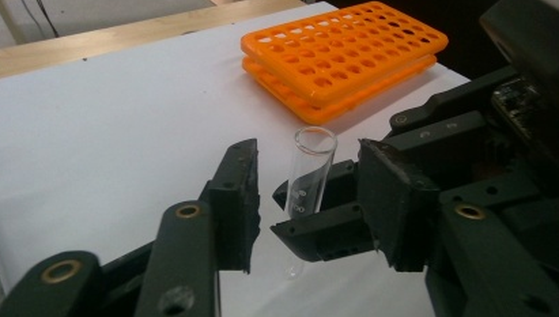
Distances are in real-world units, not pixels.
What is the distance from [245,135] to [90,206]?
0.445 ft

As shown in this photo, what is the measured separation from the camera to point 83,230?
196mm

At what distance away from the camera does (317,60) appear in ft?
0.952

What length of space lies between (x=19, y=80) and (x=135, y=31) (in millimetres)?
170

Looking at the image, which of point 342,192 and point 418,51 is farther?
point 418,51

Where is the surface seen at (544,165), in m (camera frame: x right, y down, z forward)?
(0.077, 0.002, 0.085)

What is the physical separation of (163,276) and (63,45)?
0.434 meters

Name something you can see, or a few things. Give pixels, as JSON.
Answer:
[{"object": "glass test tube", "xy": [310, 174]}]

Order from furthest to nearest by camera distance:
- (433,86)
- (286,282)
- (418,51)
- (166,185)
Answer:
1. (433,86)
2. (418,51)
3. (166,185)
4. (286,282)

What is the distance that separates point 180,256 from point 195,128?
226mm

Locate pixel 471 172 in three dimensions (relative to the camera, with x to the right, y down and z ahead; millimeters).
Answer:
(77, 5, 118)

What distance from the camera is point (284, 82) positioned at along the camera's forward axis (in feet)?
0.903

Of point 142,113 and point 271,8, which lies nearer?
point 142,113

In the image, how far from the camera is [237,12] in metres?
0.488

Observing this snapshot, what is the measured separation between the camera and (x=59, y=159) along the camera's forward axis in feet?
0.758

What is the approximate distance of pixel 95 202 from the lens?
8.32 inches

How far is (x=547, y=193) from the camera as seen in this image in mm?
85

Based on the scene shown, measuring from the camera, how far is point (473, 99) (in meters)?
0.114
